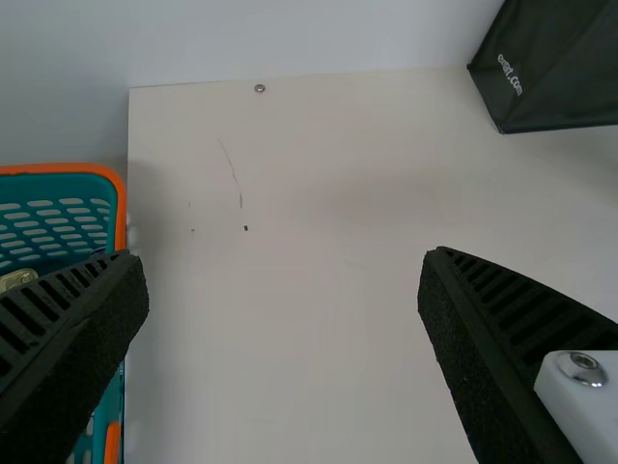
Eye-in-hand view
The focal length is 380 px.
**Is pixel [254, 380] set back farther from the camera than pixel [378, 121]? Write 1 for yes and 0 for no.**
0

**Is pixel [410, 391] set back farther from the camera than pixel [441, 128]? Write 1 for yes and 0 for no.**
0

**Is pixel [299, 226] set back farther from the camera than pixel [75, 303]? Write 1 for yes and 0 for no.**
1

